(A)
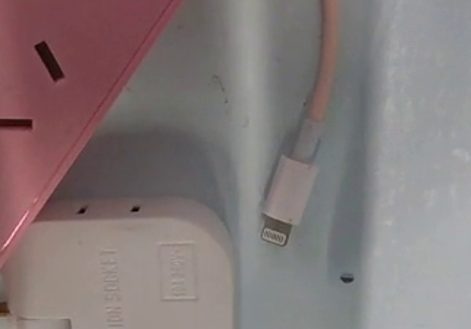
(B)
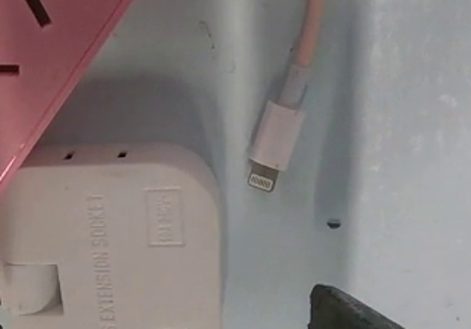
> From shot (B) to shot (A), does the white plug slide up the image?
No.
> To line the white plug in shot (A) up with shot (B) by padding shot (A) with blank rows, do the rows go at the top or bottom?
Bottom.
